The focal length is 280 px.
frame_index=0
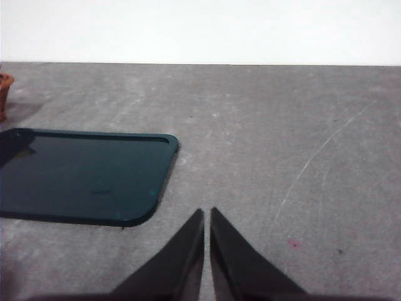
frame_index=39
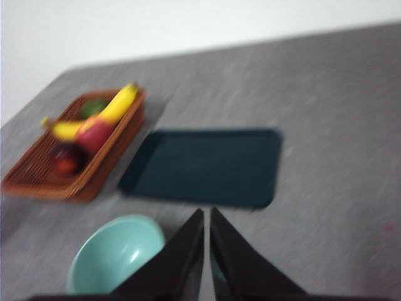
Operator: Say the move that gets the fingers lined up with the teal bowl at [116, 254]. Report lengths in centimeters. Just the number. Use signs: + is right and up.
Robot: [-12.2, -20.2]
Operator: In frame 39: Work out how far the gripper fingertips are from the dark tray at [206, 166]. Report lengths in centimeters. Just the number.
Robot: 34.5
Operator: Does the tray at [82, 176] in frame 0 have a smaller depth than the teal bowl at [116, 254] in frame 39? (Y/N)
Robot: Y
